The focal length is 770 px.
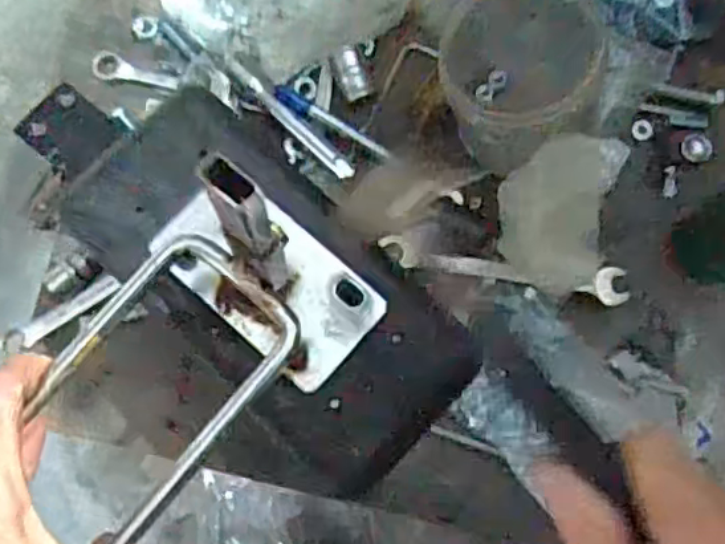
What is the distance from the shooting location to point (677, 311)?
0.53m

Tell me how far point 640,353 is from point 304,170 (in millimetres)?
261

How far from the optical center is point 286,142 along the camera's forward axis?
1.785 ft

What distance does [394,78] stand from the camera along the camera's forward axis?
55.7 cm

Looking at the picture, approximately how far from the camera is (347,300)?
391 mm

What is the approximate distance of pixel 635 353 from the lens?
1.711 ft

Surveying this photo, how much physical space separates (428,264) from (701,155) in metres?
0.21

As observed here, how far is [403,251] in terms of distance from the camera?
0.52 m

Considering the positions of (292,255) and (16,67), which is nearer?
(292,255)

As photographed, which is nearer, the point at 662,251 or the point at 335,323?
the point at 335,323

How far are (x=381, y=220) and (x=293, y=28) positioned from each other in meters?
0.15

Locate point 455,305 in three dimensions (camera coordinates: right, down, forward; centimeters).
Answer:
(6.3, 2.3, 51.9)

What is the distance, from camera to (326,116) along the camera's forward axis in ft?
1.75

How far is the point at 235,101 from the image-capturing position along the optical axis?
1.746 ft

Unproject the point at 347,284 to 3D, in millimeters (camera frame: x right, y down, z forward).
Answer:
(-7, 6, 393)

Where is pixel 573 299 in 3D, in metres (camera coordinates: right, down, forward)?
(0.141, 0.018, 0.518)

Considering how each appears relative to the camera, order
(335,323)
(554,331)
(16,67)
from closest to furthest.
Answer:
(335,323), (554,331), (16,67)

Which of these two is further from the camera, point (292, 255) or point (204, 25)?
point (204, 25)

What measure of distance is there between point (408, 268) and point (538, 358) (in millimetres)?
104

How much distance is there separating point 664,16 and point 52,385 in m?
0.46

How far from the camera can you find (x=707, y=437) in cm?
51.4

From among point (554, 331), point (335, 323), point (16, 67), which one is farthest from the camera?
point (16, 67)

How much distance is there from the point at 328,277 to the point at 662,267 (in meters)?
0.27
